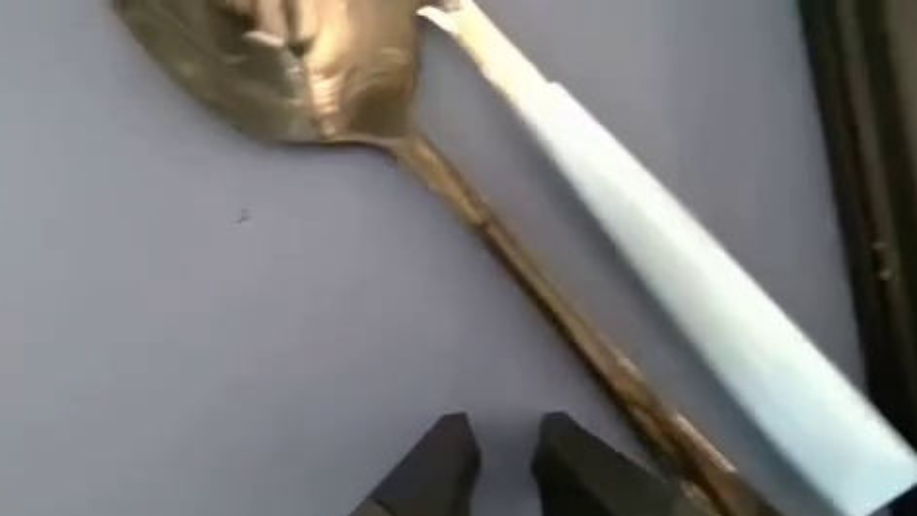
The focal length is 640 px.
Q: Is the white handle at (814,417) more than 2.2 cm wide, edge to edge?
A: nope
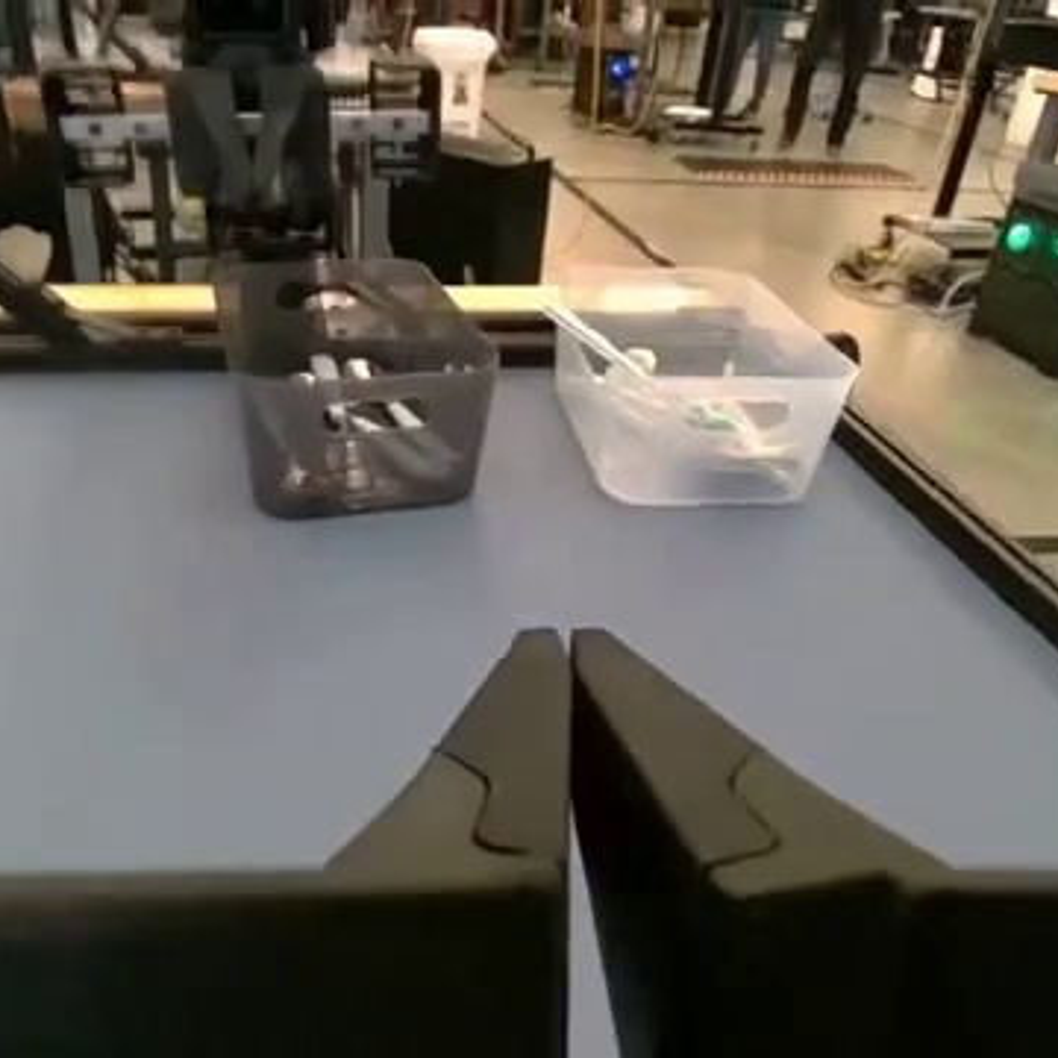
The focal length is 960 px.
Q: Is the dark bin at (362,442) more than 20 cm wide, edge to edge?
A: nope
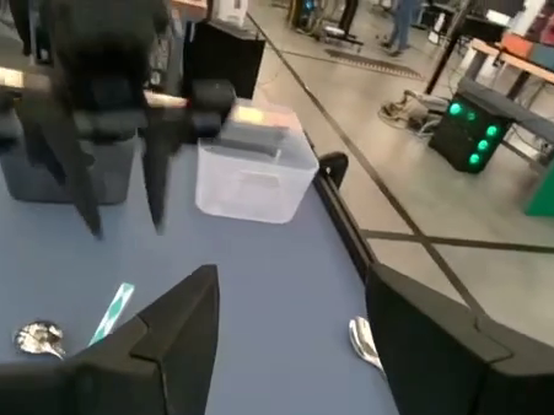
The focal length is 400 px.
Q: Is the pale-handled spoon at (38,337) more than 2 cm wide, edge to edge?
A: yep
